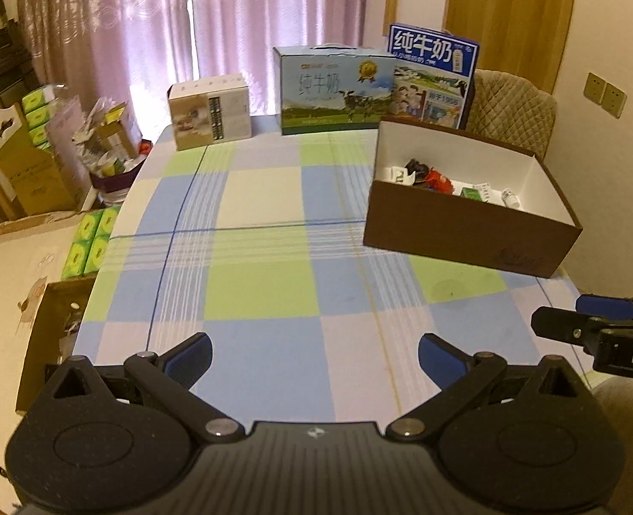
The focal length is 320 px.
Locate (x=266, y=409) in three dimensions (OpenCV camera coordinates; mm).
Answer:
(-53, 160, 306)

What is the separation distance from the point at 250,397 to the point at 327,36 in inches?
62.79

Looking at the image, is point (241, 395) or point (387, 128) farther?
point (387, 128)

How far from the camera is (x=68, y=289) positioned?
0.595 meters

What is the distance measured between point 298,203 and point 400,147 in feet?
0.794

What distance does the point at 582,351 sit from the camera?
341 mm

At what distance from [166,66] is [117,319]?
4.821 feet

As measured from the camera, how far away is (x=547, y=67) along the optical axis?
72.0 centimetres

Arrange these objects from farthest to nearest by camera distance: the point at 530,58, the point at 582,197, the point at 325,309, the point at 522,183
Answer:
the point at 582,197 > the point at 530,58 > the point at 522,183 > the point at 325,309

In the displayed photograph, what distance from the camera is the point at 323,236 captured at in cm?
49.3

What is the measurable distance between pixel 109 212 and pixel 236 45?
3.505 ft

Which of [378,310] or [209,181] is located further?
[209,181]

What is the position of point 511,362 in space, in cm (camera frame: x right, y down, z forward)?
(25.4, 13.6, 34.3)

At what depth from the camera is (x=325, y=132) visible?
0.734m

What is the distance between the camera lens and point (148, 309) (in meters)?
0.385

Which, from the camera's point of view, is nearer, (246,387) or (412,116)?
(246,387)

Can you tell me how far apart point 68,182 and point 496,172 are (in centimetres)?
136.7

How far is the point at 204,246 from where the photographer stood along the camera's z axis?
1.533ft

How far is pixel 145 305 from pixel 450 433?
425 mm

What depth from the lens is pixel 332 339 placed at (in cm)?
37.0

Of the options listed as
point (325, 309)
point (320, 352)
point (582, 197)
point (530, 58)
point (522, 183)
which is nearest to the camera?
point (320, 352)

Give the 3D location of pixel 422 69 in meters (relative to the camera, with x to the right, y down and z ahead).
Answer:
(0.263, -0.468, 0.663)

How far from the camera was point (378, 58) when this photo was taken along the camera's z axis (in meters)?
0.621
